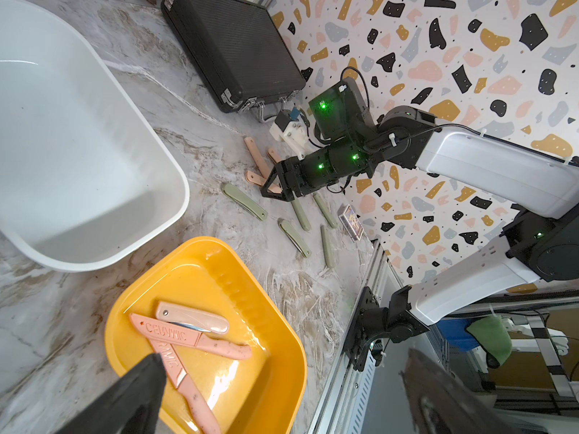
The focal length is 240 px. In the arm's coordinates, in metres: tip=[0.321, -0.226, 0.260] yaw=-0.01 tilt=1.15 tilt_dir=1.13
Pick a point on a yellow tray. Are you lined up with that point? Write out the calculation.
Yellow tray: at (253, 391)
Where the gripper would land if lowered vertically: (122, 370)
Gap right in the picture ≈ 0.166 m
Gap up in the picture ≈ -0.023 m
Picture right, in the arm's axes = (cos(yaw), sin(yaw)) = (cos(-0.01), sin(-0.01)) = (1.000, -0.010)
Picture up, in the arm's axes = (-sin(yaw), cos(yaw)) = (0.010, 1.000)
Move = gap right * picture right + gap up * picture up = 0.166 * (1.000, -0.010) + (-0.023) * (0.010, 1.000) = (0.166, -0.025) m
Goal = tip + move = (0.321, -0.226) + (0.166, -0.025) = (0.487, -0.251) m
Distance to move = sqrt(0.166^2 + (-0.025)^2) = 0.168 m
Lined up (within 0.02 m)? 0.168 >= 0.02, so no
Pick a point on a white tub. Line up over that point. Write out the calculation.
White tub: at (55, 156)
Where the gripper would land if lowered vertically: (122, 370)
Gap right in the picture ≈ -0.121 m
Gap up in the picture ≈ 0.190 m
Picture right, in the arm's axes = (cos(yaw), sin(yaw)) = (cos(-0.01), sin(-0.01)) = (1.000, -0.010)
Picture up, in the arm's axes = (-sin(yaw), cos(yaw)) = (0.010, 1.000)
Move = gap right * picture right + gap up * picture up = -0.121 * (1.000, -0.010) + 0.190 * (0.010, 1.000) = (-0.119, 0.191) m
Goal = tip + move = (0.321, -0.226) + (-0.119, 0.191) = (0.202, -0.035) m
Distance to move = sqrt((-0.119)^2 + 0.191^2) = 0.225 m
Lined up to begin with (within 0.02 m)? 0.225 >= 0.02, so no
